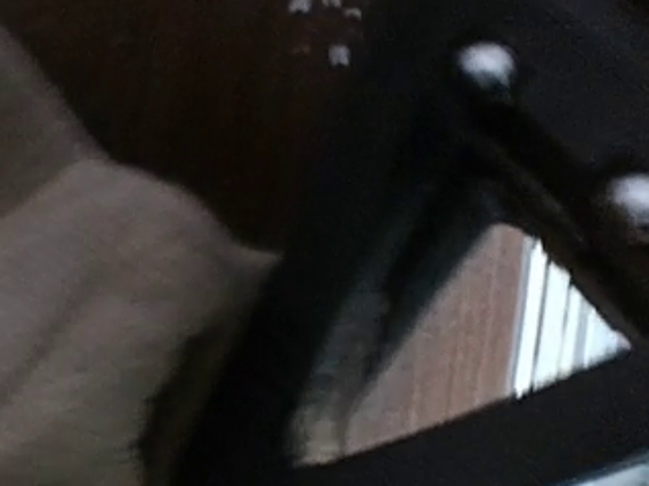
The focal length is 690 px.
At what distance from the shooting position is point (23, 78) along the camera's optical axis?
0.068 metres

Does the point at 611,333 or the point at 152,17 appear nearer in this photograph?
the point at 152,17

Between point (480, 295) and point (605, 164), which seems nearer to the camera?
point (605, 164)

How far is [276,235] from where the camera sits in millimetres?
108

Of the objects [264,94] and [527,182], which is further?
[264,94]

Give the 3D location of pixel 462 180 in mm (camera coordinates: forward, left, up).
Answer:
(88, -18, 8)

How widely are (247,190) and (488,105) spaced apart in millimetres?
44

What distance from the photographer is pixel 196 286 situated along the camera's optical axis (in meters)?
0.077

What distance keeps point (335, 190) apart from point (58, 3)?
0.039m

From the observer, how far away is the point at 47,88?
0.239 ft

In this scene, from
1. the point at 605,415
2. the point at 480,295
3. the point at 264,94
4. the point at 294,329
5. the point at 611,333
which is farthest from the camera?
the point at 611,333

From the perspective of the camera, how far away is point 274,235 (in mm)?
108

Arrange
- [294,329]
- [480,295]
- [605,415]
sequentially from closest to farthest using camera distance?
[605,415] < [294,329] < [480,295]

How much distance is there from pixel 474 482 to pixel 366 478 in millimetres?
12

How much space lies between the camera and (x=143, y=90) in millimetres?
85

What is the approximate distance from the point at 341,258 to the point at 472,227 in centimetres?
2.9

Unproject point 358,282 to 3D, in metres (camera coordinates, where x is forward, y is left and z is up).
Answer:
(0.075, -0.004, -0.004)

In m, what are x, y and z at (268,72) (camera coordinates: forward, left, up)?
(0.104, 0.008, 0.027)

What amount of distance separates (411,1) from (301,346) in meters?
0.041

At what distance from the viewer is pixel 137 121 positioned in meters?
0.085

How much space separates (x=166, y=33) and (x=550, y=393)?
65 millimetres

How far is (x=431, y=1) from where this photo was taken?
0.237 ft

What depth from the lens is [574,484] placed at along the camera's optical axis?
58 mm
